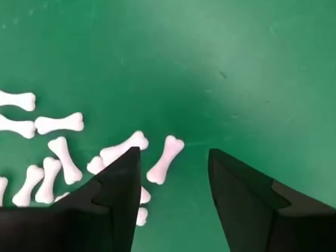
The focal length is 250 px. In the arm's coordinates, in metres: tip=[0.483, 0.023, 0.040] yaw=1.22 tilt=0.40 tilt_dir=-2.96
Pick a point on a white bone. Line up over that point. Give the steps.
White bone: at (165, 159)
Spot straight below the gripper: (179, 153)
Offset right in the picture: about -0.007 m
Offset up in the picture: about -0.002 m
Picture right, in the arm's axes = (cos(yaw), sin(yaw)) = (cos(1.22), sin(1.22)) = (0.344, 0.939)
Picture up, in the arm's axes = (-sin(yaw), cos(yaw)) = (-0.939, 0.344)
Move = offset right * picture right + offset up * picture up = -0.007 * (0.344, 0.939) + (-0.002) * (-0.939, 0.344) = (-0.001, -0.007) m
Goal = tip + move = (0.483, 0.023) + (-0.001, -0.007) = (0.482, 0.016) m
Length of the move = sqrt((-0.001)^2 + (-0.007)^2) = 0.007 m
Lined up before the move (within 0.02 m)? 0.007 < 0.02, so yes
